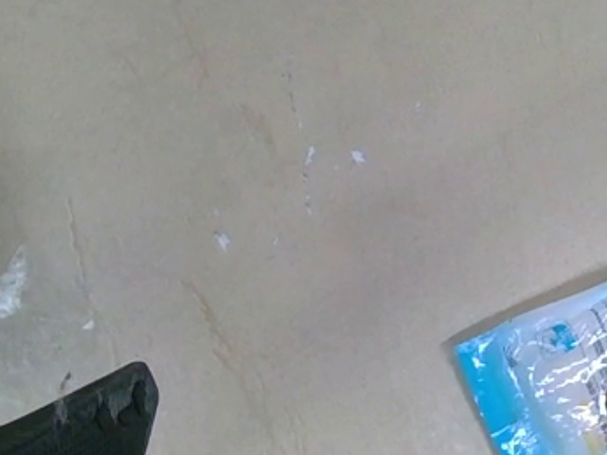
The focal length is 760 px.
How far back from the lens is the spot at 453,436 in cm? Digits only.

34.0

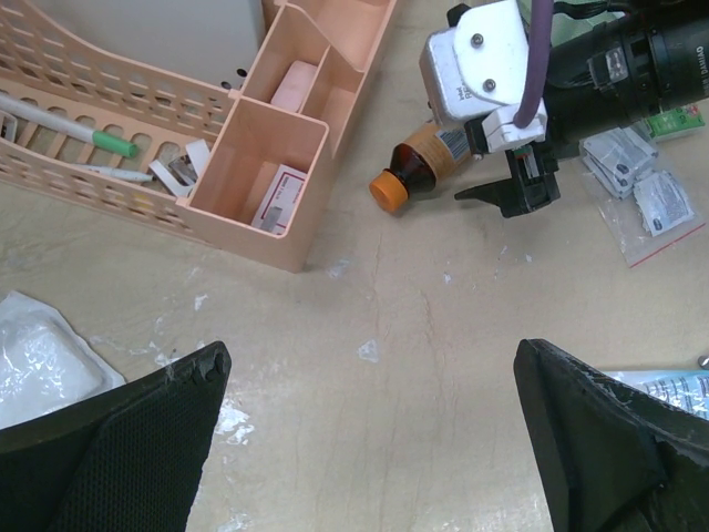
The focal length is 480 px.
How far back from the lens is the spot at 224,210 in cm? Digits only.

35.4

